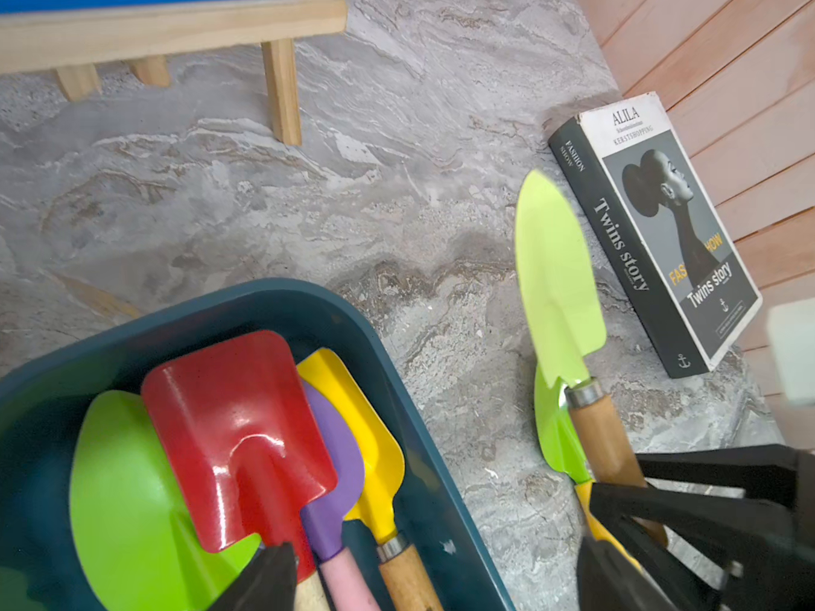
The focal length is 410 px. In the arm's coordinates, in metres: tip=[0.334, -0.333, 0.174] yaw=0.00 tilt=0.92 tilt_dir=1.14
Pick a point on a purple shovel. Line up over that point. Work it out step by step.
Purple shovel: pixel (356, 607)
Where the gripper would land: (305, 516)
Offset right in the picture ≈ 0.028 m
Offset up in the picture ≈ -0.042 m
Picture right, in the arm's axes = (cos(yaw), sin(yaw)) = (cos(0.00), sin(0.00)) = (1.000, 0.000)
Picture up, in the arm's axes = (-sin(yaw), cos(yaw)) = (0.000, 1.000)
Move = offset right × picture right + offset up × picture up = 0.028 × (1.000, 0.000) + (-0.042) × (0.000, 1.000) = (0.028, -0.042) m
Target = tip + move = (0.334, -0.333) + (0.028, -0.042) = (0.362, -0.375) m
Length of the move = √(0.028² + (-0.042)²) = 0.050 m
Already lined up (within 0.02 m)? 0.050 ≥ 0.02, so no
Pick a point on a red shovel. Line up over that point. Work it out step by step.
Red shovel: pixel (224, 398)
Where the gripper would land: (305, 516)
Offset right in the picture ≈ -0.048 m
Offset up in the picture ≈ 0.052 m
Picture right, in the arm's axes = (cos(yaw), sin(yaw)) = (cos(0.00), sin(0.00)) = (1.000, 0.000)
Picture up, in the arm's axes = (-sin(yaw), cos(yaw)) = (0.000, 1.000)
Move = offset right × picture right + offset up × picture up = -0.048 × (1.000, 0.000) + 0.052 × (0.000, 1.000) = (-0.048, 0.052) m
Target = tip + move = (0.334, -0.333) + (-0.048, 0.052) = (0.286, -0.281) m
Length of the move = √((-0.048)² + 0.052²) = 0.071 m
Already lined up (within 0.02 m)? 0.071 ≥ 0.02, so no
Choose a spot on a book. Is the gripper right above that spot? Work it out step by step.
Book: pixel (618, 149)
Where the gripper would land: (305, 516)
Offset right in the picture ≈ 0.276 m
Offset up in the picture ≈ 0.317 m
Picture right, in the arm's axes = (cos(yaw), sin(yaw)) = (cos(0.00), sin(0.00)) = (1.000, 0.000)
Picture up, in the arm's axes = (-sin(yaw), cos(yaw)) = (0.000, 1.000)
Move = offset right × picture right + offset up × picture up = 0.276 × (1.000, 0.000) + 0.317 × (0.000, 1.000) = (0.276, 0.317) m
Target = tip + move = (0.334, -0.333) + (0.276, 0.317) = (0.610, -0.016) m
Length of the move = √(0.276² + 0.317²) = 0.420 m
Lined up (within 0.02 m)? 0.420 ≥ 0.02, so no
